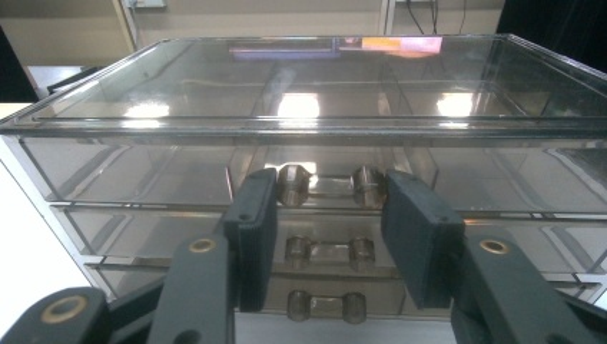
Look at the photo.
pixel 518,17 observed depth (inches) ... 40
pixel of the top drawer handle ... 329,184
